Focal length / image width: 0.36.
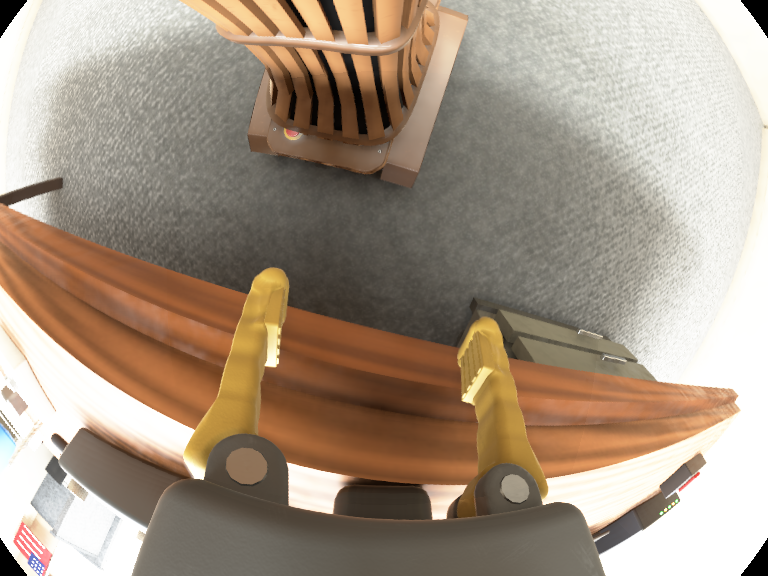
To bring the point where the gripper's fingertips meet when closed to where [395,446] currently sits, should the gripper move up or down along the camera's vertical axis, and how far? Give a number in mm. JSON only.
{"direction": "down", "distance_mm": 75}

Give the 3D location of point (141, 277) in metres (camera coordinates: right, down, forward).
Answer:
(-0.178, -0.008, 0.147)

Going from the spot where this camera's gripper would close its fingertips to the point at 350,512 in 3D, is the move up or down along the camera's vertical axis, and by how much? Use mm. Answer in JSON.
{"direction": "down", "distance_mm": 89}

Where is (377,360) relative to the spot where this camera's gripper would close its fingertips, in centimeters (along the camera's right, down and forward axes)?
(-0.2, 2.8, 2.4)

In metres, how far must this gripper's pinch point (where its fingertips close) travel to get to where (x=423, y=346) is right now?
0.064

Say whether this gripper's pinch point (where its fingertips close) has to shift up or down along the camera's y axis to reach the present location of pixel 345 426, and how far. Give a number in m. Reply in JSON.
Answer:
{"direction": "down", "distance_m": 0.064}

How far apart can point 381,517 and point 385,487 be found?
19mm

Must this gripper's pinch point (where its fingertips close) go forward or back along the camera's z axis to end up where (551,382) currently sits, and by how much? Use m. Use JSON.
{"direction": "forward", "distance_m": 0.049}

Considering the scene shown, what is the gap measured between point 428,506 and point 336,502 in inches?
1.78

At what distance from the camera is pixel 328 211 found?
0.802 metres

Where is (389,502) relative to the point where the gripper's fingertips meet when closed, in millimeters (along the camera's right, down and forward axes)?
(5, 87, -31)

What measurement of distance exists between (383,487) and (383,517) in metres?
0.019

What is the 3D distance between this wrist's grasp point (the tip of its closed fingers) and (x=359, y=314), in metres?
0.824

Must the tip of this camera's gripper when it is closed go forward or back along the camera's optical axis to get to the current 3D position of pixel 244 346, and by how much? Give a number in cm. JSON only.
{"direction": "back", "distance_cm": 5.6}

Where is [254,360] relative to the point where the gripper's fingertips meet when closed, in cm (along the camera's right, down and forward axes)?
(-3.8, 0.7, -5.9)

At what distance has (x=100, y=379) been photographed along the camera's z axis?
9.7 centimetres

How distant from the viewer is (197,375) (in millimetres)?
135

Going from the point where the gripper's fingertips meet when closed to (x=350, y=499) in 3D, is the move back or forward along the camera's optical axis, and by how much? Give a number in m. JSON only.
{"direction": "back", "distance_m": 0.030}

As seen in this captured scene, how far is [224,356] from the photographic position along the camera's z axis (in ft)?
0.478

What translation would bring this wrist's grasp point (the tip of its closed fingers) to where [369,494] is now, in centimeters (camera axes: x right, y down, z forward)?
(-0.5, 8.5, -2.7)
